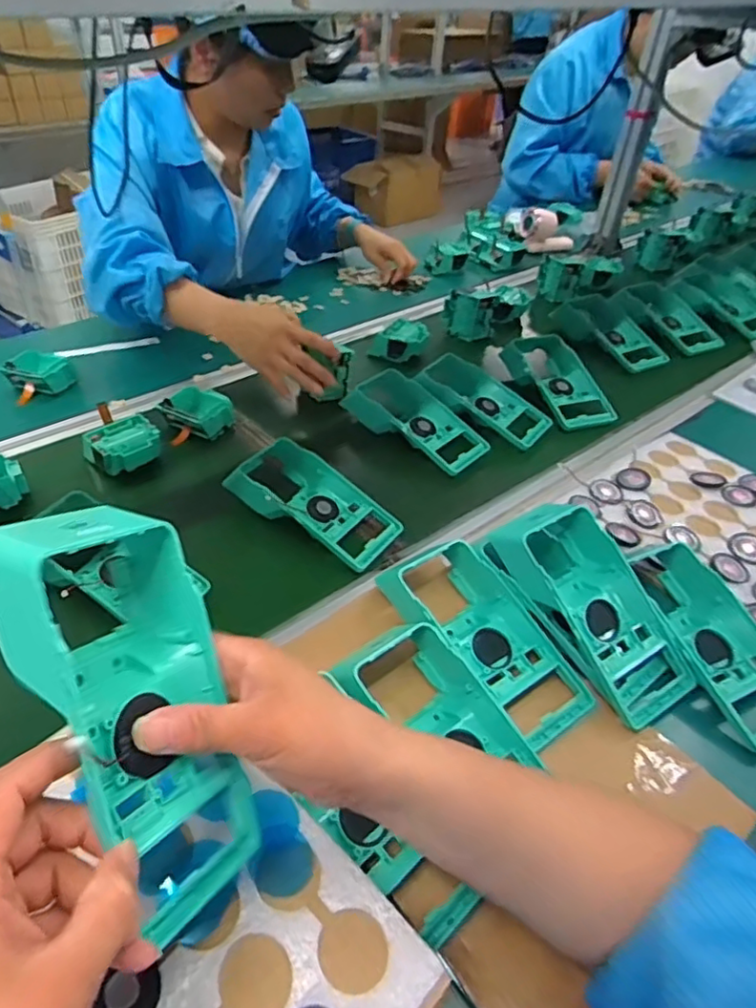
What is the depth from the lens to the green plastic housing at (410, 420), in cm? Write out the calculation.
Edges: (363, 381), (469, 467)
Actual span parallel to the image plane ≈ 17.2 cm
Span in the image = sqrt((469 - 363)^2 + (467 - 381)^2) = 136 px
Focal length ≈ 620 px
Depth = focal length * actual span / span in the image = 620 * 17.2 / 136 = 78.4 cm
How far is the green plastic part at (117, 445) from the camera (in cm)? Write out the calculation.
Edges: (87, 460), (160, 430)
Actual span parallel to the image plane ≈ 9.4 cm
Span in the image = sqrt((160 - 87)^2 + (460 - 430)^2) = 79 px
Depth = focal length * actual span / span in the image = 620 * 9.4 / 79 = 73.8 cm
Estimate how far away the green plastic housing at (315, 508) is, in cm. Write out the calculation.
Edges: (249, 457), (379, 560)
Actual span parallel to the image plane ≈ 17.5 cm
Span in the image = sqrt((379 - 249)^2 + (560 - 457)^2) = 166 px
Depth = focal length * actual span / span in the image = 620 * 17.5 / 166 = 65.4 cm
